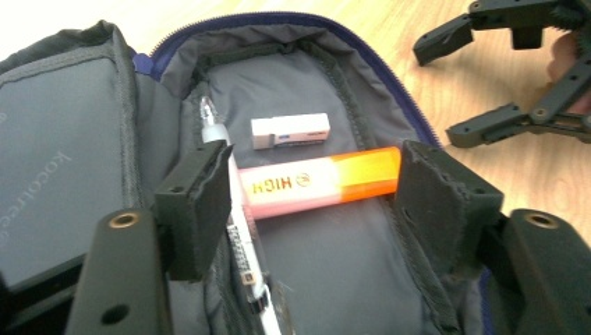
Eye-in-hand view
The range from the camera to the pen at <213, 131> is 16 cm.
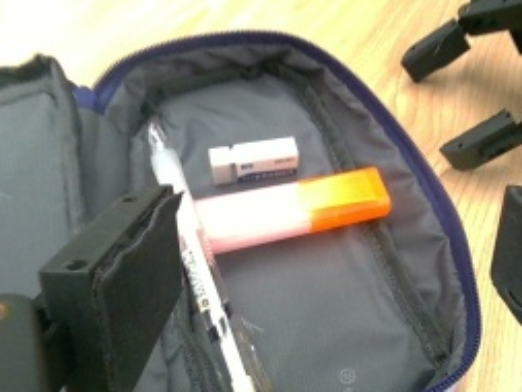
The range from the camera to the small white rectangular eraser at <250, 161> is 22 cm.
